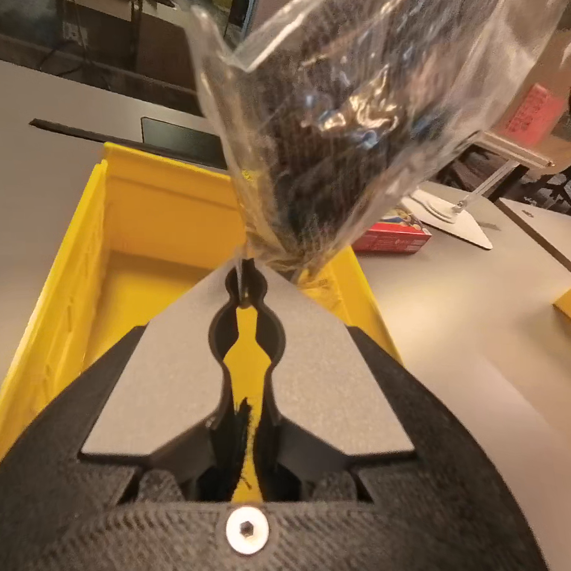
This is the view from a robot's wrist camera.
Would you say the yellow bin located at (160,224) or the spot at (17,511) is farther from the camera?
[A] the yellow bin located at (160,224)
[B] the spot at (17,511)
A
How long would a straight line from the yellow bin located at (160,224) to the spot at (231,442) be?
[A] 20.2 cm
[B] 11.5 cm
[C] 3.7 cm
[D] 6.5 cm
A
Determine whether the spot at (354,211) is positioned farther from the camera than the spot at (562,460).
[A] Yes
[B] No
B
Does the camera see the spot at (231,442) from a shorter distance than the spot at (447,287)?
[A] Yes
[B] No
A
